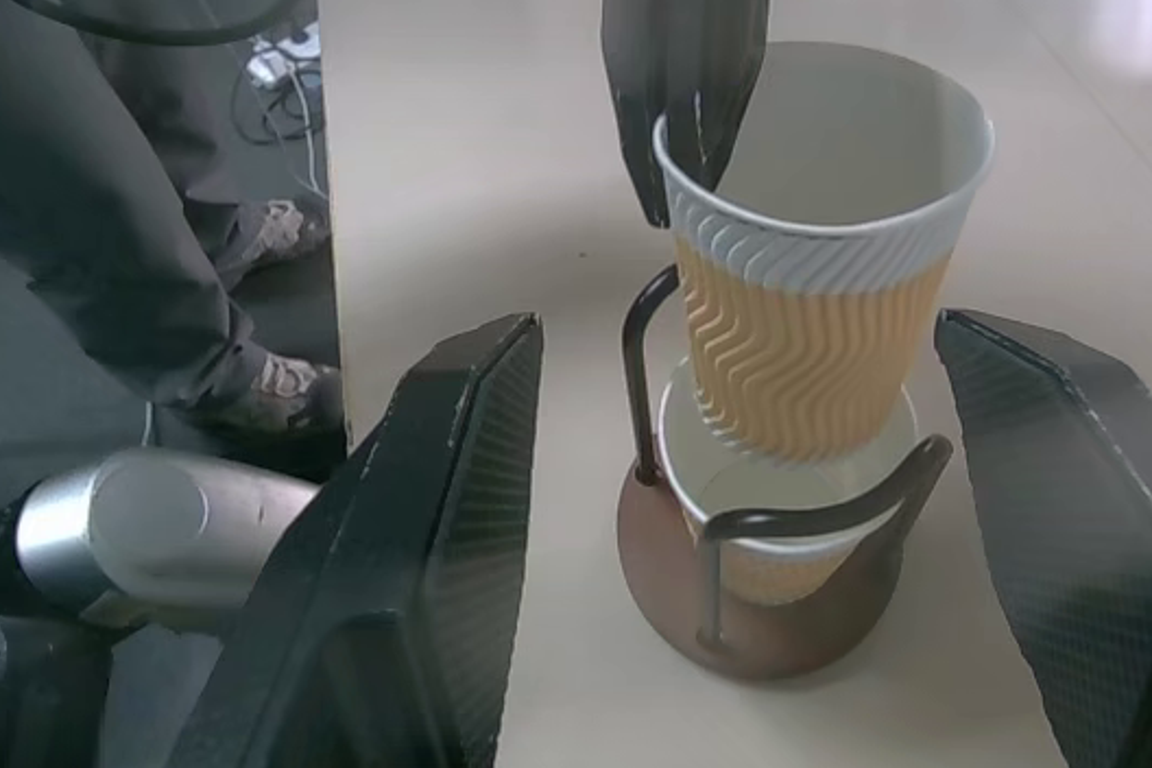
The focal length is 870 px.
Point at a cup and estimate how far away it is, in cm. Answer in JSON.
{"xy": [812, 260], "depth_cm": 16.6}
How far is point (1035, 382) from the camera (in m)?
0.079
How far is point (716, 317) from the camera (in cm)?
19.3
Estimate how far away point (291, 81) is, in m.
1.414
